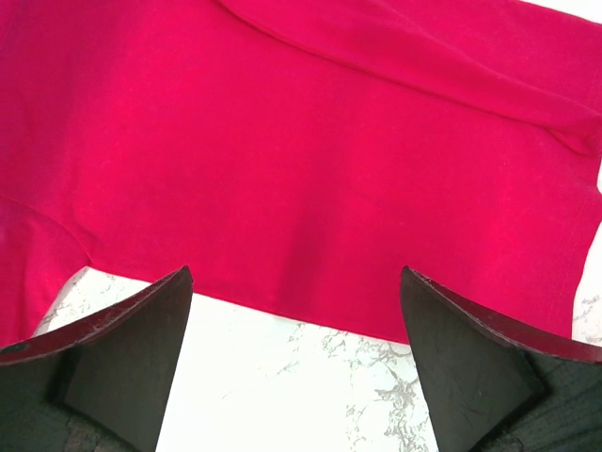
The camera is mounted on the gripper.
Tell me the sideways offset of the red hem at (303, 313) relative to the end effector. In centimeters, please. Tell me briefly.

Estimate: 0.6 cm to the right.

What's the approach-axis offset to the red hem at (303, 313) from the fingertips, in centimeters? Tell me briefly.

Looks like 5.8 cm.

